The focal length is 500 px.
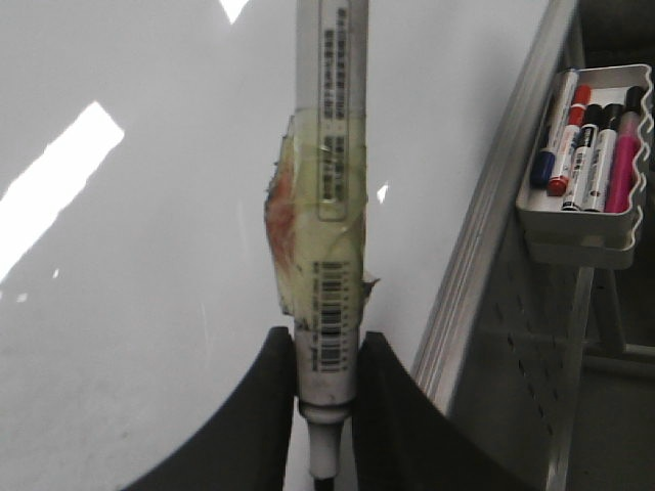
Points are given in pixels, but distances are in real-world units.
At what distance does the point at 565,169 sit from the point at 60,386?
16.26 inches

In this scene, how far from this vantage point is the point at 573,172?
43.2cm

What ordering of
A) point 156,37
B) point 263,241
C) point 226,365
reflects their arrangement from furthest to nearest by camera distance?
point 156,37 > point 263,241 > point 226,365

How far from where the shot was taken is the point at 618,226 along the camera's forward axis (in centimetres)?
40.5

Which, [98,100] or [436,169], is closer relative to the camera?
[98,100]

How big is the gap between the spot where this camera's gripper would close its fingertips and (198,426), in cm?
6.7

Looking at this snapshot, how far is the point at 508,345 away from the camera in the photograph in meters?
0.425

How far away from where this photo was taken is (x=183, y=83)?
21.3cm

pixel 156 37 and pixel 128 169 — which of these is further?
pixel 156 37

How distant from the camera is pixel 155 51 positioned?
216 mm

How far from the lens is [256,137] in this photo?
0.212 m

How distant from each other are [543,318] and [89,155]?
0.468 m

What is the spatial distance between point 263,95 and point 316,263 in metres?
0.145

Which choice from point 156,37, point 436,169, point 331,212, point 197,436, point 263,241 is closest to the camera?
point 197,436

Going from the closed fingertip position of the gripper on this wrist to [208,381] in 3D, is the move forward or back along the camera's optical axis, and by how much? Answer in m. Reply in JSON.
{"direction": "forward", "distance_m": 0.050}

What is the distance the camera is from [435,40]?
0.283m

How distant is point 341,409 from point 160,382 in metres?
0.083

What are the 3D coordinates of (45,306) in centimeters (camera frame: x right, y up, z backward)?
(-9.0, -2.6, -16.2)

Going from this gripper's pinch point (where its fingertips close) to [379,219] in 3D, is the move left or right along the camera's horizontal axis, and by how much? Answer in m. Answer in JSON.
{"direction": "right", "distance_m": 0.023}

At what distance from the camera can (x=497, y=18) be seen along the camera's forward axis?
0.313 m

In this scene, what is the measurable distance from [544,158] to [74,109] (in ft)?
1.264

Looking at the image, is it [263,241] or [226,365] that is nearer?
[226,365]

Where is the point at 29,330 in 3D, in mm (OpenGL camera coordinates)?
(-93, -33, -158)

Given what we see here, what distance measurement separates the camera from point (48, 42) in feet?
0.665

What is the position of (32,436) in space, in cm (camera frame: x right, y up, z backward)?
(-8.5, -6.1, -14.7)

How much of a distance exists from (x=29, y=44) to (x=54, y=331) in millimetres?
116

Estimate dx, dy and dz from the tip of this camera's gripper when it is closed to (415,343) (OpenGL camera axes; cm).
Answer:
(3.4, -1.3, -8.0)
